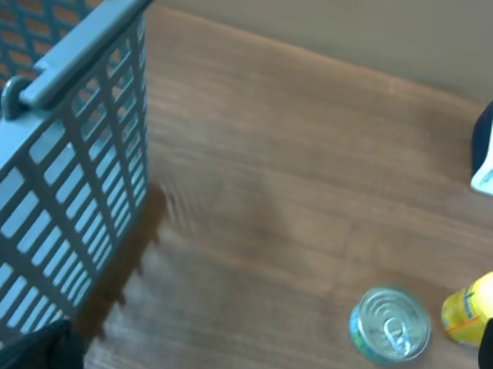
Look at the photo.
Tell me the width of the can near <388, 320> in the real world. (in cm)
Around 8 cm across.
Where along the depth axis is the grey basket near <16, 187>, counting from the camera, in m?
Around 0.20 m.
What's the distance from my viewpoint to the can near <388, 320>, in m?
Estimated at 0.40 m.
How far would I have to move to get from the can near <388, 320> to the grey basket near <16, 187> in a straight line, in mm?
About 339 mm, straight-line.
